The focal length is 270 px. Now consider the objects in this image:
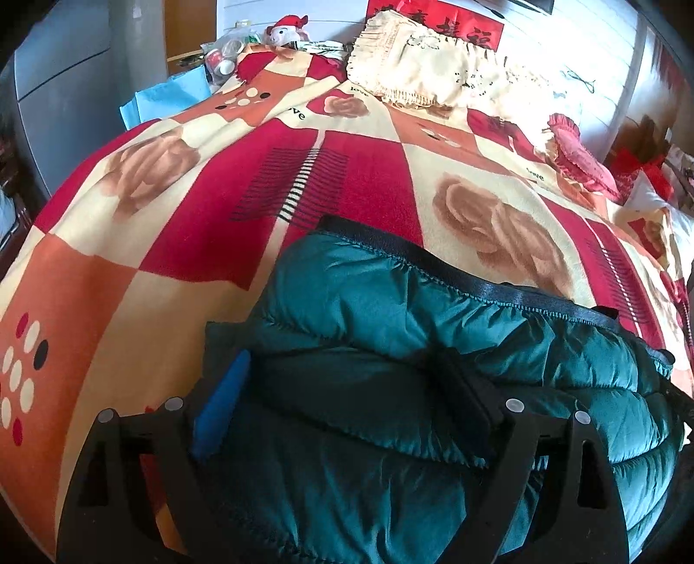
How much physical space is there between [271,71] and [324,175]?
555 mm

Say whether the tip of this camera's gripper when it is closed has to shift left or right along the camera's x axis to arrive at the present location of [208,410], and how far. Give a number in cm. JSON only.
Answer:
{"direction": "left", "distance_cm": 4.2}

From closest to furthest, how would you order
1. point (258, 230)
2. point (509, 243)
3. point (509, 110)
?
point (258, 230)
point (509, 243)
point (509, 110)

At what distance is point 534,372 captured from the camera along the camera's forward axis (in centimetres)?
10.0

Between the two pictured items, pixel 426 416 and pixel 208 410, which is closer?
pixel 208 410

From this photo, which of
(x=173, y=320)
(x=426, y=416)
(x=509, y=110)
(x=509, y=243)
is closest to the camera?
(x=426, y=416)

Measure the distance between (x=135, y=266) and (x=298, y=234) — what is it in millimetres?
158

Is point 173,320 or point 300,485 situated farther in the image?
point 173,320

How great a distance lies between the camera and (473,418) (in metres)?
0.071

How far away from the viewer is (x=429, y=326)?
0.106m

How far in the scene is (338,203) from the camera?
257 mm

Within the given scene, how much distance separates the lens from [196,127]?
1.092 feet

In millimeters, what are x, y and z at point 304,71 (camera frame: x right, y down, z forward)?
(-106, -584, 559)

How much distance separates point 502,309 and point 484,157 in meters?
0.453

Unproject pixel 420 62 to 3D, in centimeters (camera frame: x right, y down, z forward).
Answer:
(22.8, -65.2, 56.1)

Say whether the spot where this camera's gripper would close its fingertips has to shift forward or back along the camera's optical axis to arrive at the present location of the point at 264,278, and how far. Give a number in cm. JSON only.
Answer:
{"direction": "forward", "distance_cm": 6.3}

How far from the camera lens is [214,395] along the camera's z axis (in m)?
0.075

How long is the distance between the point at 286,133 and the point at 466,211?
11.02 inches

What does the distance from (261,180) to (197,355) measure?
199 mm

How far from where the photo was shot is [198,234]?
0.218 meters

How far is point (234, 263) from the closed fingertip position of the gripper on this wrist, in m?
0.121

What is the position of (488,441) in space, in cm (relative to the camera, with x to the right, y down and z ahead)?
(4.3, 4.7, 6.0)

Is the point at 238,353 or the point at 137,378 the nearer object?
the point at 238,353

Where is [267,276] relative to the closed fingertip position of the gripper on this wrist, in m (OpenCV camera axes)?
(-0.056, -0.041, 0.064)

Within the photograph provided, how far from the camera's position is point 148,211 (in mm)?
227

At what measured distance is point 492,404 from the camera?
2.72 inches

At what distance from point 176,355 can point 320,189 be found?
206mm
